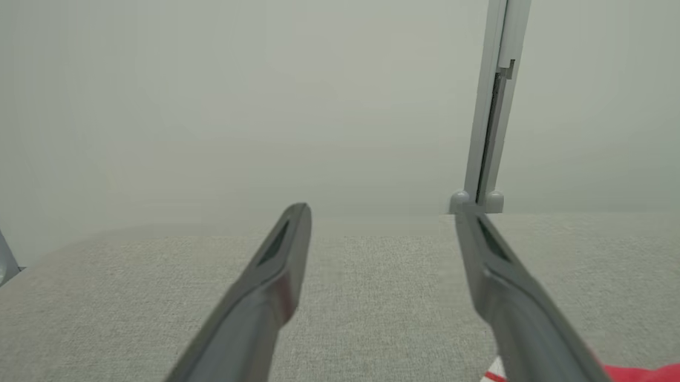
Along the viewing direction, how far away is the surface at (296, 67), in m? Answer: Its depth is about 0.657 m.
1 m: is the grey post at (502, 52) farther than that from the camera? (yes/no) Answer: No.
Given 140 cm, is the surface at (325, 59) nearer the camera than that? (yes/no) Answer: Yes.
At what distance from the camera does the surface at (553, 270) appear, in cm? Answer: I'd estimate 30.1 cm.
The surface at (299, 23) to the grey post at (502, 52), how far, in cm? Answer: About 36.3 cm, straight-line.
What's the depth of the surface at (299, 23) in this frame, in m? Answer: I'd estimate 0.623 m.
